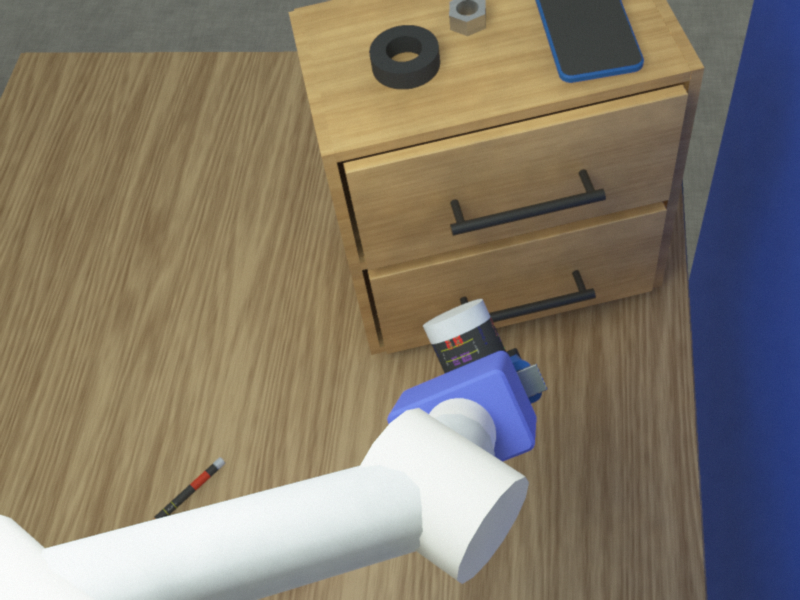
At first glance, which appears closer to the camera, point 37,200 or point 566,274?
point 566,274

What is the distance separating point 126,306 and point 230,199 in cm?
18.8

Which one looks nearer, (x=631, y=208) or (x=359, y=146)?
(x=359, y=146)

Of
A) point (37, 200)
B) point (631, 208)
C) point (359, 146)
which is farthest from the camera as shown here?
point (37, 200)

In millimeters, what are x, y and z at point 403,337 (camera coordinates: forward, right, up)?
(1070, 4, -40)

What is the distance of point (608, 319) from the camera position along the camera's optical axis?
110.1 cm

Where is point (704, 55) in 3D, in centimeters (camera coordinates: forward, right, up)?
(217.8, 66.0, 53.0)

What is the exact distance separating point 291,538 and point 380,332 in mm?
648

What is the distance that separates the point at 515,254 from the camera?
3.250ft

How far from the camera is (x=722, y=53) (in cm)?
217.6

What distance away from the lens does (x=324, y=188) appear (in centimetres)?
124.9

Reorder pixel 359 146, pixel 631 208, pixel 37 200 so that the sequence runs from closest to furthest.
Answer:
pixel 359 146, pixel 631 208, pixel 37 200

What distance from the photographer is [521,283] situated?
1.034 meters

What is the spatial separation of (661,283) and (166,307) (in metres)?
0.566

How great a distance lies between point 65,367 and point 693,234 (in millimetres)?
1237

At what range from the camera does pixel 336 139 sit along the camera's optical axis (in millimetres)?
848

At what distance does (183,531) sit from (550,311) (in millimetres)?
692

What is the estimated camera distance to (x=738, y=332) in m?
1.284

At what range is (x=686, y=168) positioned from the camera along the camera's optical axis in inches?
79.12

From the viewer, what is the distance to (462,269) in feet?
3.255

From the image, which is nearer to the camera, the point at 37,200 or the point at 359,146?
the point at 359,146

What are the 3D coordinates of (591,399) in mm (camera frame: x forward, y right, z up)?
(1049, 200, -104)

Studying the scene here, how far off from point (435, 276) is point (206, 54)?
610mm
